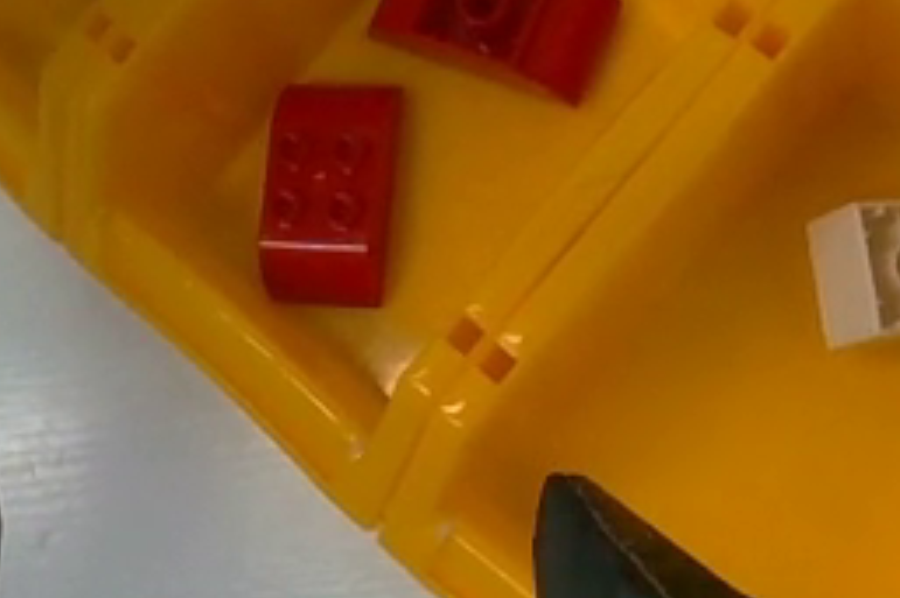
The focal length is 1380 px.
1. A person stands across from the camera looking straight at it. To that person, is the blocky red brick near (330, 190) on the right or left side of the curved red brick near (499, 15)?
right
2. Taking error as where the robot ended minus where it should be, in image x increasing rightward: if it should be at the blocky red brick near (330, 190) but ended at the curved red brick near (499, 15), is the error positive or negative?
positive
